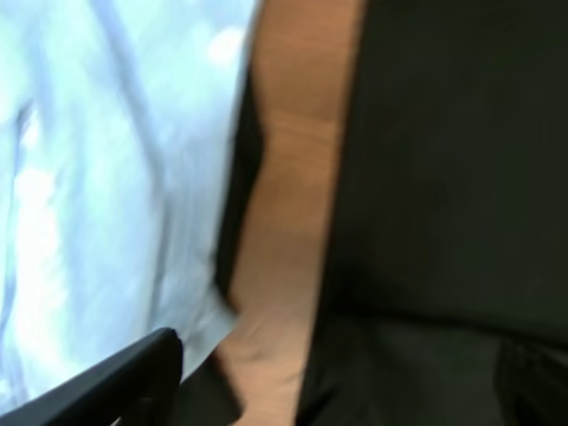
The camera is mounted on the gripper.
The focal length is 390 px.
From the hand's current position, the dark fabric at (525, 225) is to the right.
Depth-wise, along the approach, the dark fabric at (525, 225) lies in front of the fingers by 142 millimeters.
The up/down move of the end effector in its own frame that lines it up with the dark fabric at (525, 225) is 40 millimeters down.
